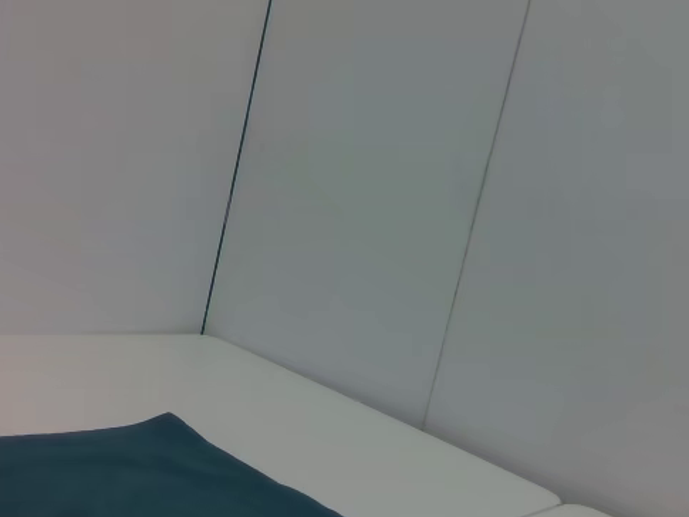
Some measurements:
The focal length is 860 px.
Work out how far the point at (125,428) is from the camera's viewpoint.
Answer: The camera sees the point at (125,428) at a depth of 30.9 in.
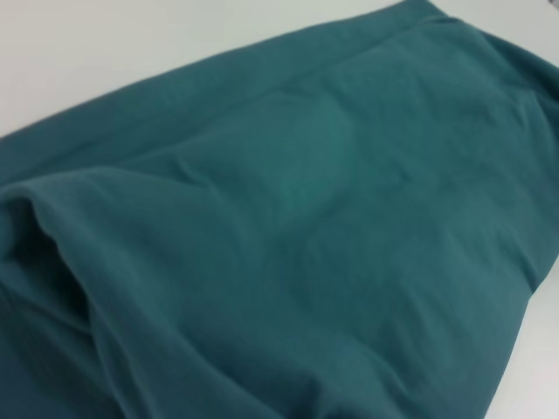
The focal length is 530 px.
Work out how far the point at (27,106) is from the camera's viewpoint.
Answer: The camera sees the point at (27,106) at a depth of 10.4 in.
